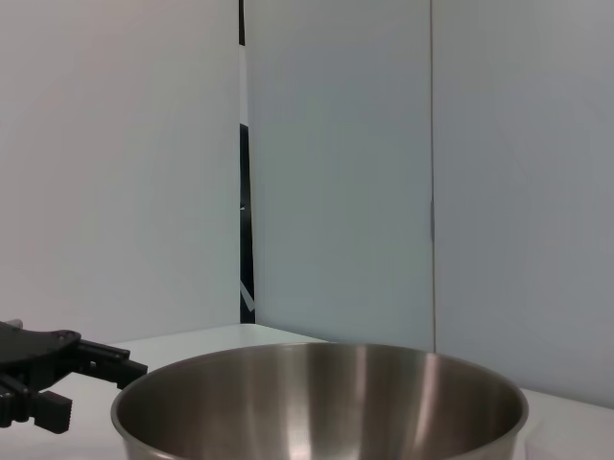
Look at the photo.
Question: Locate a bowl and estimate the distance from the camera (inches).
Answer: (317, 392), 16 inches

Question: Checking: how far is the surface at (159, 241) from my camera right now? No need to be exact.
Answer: About 36 inches.

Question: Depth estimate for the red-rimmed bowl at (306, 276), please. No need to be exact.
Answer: I can't spot any red-rimmed bowl.

